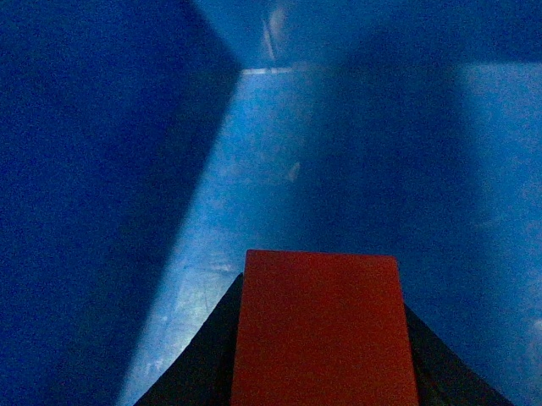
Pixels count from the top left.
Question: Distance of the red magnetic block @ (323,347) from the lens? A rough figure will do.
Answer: It's 66 millimeters away.

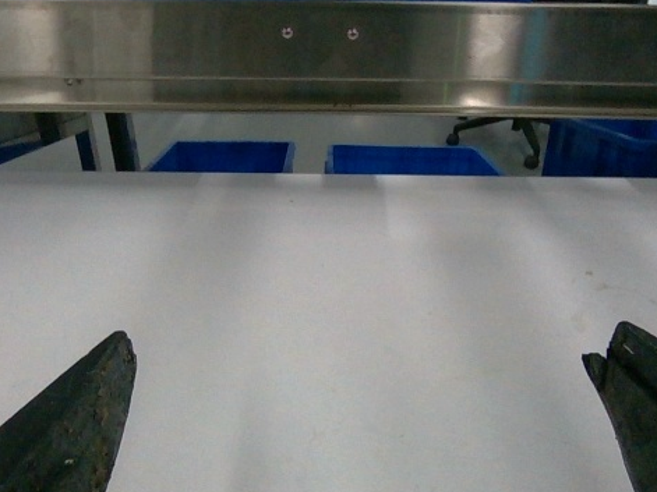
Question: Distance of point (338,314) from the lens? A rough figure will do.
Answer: It's 412 millimeters away.

